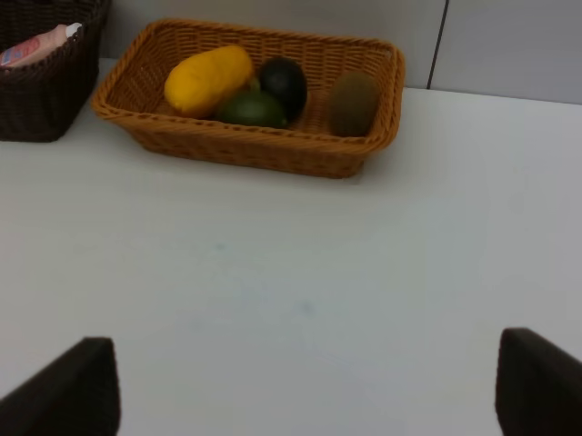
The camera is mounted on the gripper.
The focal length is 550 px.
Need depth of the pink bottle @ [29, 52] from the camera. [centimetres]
Estimated at 61 centimetres.
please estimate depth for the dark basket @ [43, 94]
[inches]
The camera is 21 inches from the dark basket @ [43, 94].
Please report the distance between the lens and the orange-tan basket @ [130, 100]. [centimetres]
The camera is 58 centimetres from the orange-tan basket @ [130, 100].
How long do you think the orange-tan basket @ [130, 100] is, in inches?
12 inches, roughly.
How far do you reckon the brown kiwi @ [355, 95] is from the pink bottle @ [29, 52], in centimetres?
About 36 centimetres apart.
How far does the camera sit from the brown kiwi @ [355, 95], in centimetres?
56 centimetres, roughly.
